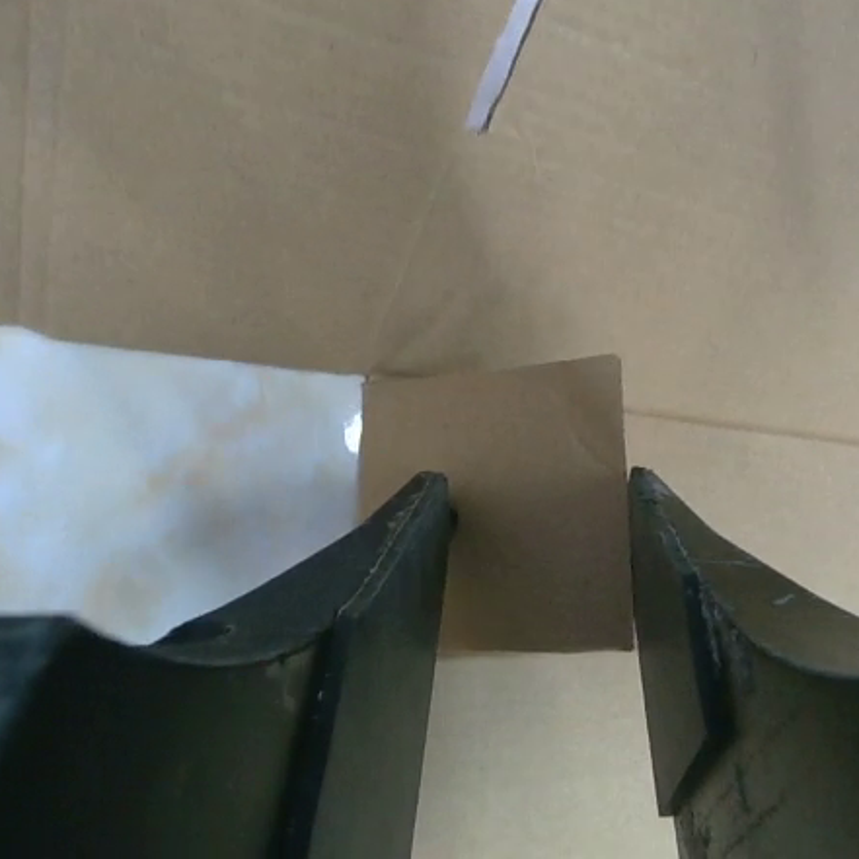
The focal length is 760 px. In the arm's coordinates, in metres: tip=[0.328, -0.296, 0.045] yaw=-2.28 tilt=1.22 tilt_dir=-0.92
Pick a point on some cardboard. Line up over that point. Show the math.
Cardboard: at (526, 441)
Going straight down, the gripper lands at: (534, 490)
Gap right in the image ≈ -0.004 m
Gap up in the image ≈ 0.009 m
Image right, in the arm's axes = (cos(yaw), sin(yaw)) = (cos(-2.28), sin(-2.28)) = (-0.651, -0.759)
Image up, in the arm's axes = (-sin(yaw), cos(yaw)) = (0.759, -0.651)
Move = gap right × image right + gap up × image up = -0.004 × (-0.651, -0.759) + 0.009 × (0.759, -0.651) = (0.009, -0.003) m
Goal = tip + move = (0.328, -0.296) + (0.009, -0.003) = (0.337, -0.299) m
Distance to move = √(0.009² + (-0.003)²) = 0.009 m
Already lined up (within 0.02 m)? 0.009 < 0.02, so yes
